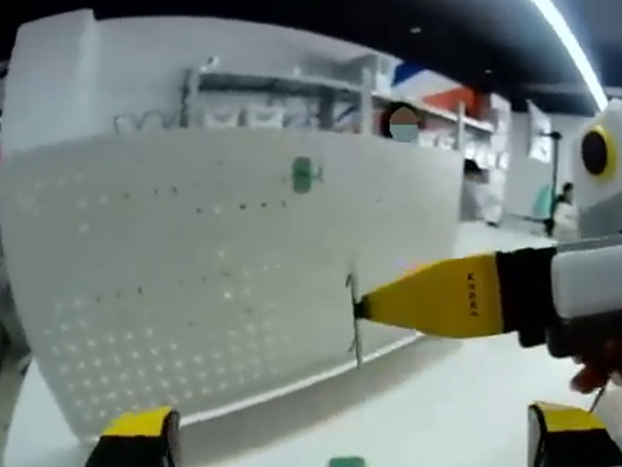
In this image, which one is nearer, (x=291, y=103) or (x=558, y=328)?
(x=558, y=328)

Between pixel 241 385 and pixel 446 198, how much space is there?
46.9 cm

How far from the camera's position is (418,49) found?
3.14 meters

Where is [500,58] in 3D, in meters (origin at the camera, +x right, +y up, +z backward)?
(2.295, 2.343, -2.997)

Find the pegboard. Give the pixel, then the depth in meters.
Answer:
(213, 273), 0.349 meters

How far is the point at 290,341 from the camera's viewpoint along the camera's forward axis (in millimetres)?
421

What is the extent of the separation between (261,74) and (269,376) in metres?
2.27

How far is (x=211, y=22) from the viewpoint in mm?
2331

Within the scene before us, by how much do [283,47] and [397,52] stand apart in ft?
4.78

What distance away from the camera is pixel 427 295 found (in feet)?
0.31

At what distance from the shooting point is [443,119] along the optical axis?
10.943 ft

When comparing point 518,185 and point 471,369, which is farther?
point 518,185

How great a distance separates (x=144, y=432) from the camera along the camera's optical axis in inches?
2.95

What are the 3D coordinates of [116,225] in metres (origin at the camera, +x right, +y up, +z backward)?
(-0.203, 0.013, -0.282)

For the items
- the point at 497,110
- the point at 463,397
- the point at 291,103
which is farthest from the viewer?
the point at 497,110

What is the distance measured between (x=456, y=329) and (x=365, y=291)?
0.40 m

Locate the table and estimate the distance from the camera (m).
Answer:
[463, 406], 0.372 m

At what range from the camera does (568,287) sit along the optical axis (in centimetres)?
6.8

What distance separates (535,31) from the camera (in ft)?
7.33

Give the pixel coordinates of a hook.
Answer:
[355, 322]
